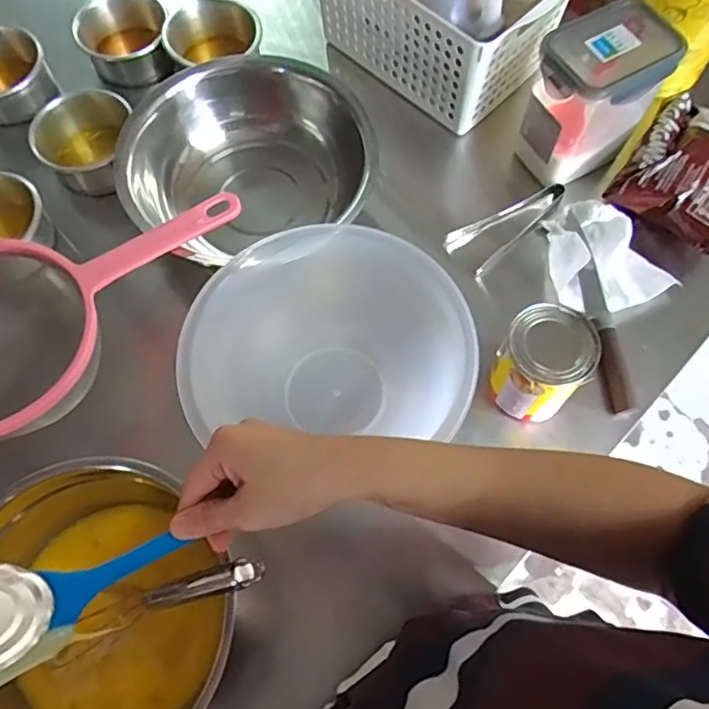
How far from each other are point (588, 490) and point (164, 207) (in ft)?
1.617

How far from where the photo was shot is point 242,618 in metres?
0.597

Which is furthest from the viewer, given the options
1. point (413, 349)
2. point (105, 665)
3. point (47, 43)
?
point (47, 43)

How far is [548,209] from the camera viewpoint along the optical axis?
668mm

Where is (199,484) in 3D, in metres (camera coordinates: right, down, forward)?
(-0.093, 0.078, 0.353)

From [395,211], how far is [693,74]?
416mm

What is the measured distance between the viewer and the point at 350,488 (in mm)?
338

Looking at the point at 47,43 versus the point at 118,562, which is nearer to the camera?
the point at 118,562

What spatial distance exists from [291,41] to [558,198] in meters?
0.458

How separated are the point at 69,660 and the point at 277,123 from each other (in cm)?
54.1

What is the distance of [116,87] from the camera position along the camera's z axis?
0.737m

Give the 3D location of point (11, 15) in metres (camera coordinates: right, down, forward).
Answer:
(-0.464, -0.460, 0.793)

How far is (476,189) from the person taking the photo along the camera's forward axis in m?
0.759

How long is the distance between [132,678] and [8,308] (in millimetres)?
354

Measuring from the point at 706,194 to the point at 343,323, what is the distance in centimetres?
39.4

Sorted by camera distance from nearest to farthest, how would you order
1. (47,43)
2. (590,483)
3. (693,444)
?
(590,483)
(47,43)
(693,444)

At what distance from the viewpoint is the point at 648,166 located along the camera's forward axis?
605mm

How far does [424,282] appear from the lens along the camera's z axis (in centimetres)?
51.5

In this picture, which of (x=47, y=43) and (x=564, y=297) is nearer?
(x=564, y=297)

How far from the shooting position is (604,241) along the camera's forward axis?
0.625 meters

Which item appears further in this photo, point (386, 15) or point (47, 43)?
point (47, 43)

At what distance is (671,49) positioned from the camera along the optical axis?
0.556 metres

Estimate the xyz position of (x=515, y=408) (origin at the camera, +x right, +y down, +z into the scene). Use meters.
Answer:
(0.148, 0.049, 0.539)
